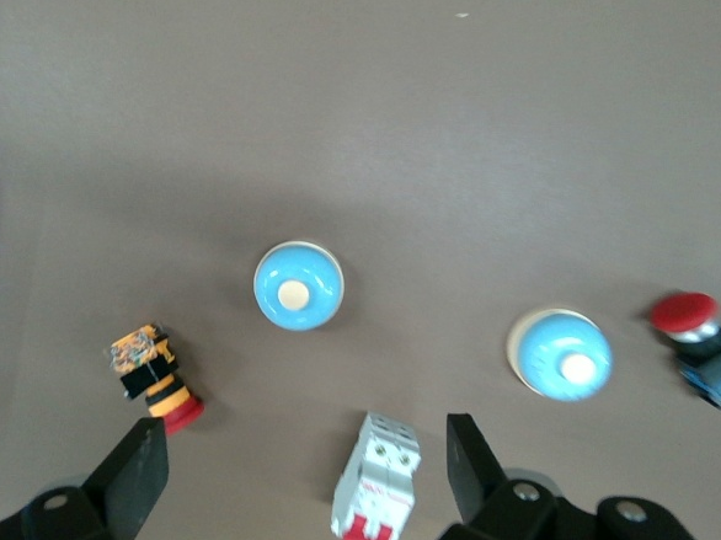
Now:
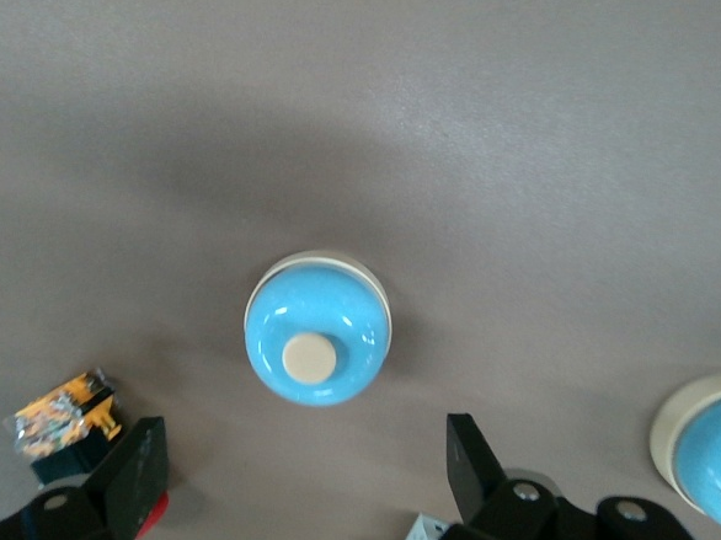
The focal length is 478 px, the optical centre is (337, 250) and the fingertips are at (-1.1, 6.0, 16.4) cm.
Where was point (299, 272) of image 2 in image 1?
[286, 250]
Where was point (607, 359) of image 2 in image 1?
[477, 299]
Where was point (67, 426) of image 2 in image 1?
[143, 351]
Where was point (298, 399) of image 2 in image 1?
[286, 325]
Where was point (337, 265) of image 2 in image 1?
[309, 246]
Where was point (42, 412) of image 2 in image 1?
[128, 343]
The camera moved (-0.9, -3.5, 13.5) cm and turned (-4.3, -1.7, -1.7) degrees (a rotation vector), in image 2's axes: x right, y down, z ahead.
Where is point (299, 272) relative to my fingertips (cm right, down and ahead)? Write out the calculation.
In image 1: (286, 250)
Lens distortion: small
With the camera's turn undone = (286, 250) rotated by (4.3, 1.7, 1.7) degrees = (301, 213)
Parallax in y = 213 − 272 = -59 px
Pixels from centre = 213 − 250 = -37 px
Depth = (focal length × move down − pixels from centre × move ahead) / parallax = (478 × (-3.5) − (-37) × 13.5) / (-59) = (-1673 − (-499.5)) / (-59) = -1173.5 / (-59) = 19.9 cm
Right of the camera = (x − centre x) × depth / focal length = (299 − 337) × 19.9 / 478 = -1.6 cm
Down from the camera = (y − centre y) × depth / focal length = (272 − 250) × 19.9 / 478 = 0.9 cm
From the fingertips = (right, down, depth) − fingertips = (-1.6, 0.9, 19.9) − (-1.1, 6.0, 16.4) = (-0.5, -5.1, 3.5) cm
Between the fingers? no
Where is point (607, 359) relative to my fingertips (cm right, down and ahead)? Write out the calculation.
In image 1: (477, 299)
Lens distortion: small
With the camera's turn undone = (477, 299) rotated by (4.3, 1.7, 1.7) degrees = (491, 268)
Parallax in x = 491 − 607 = -116 px
Pixels from centre = 491 − 337 = 154 px
Depth = (focal length × move right − pixels from centre × move ahead) / parallax = (478 × (-0.9) − 154 × 13.5) / (-116) = (-430.2 − 2079) / (-116) = -2509.2 / (-116) = 21.6 cm
Right of the camera = (x − centre x) × depth / focal length = (607 − 337) × 21.6 / 478 = 12.2 cm
Down from the camera = (y − centre y) × depth / focal length = (359 − 250) × 21.6 / 478 = 4.9 cm
From the fingertips = (right, down, depth) − fingertips = (12.2, 4.9, 21.6) − (-1.1, 6.0, 16.4) = (13.3, -1.1, 5.2) cm
Between the fingers? no
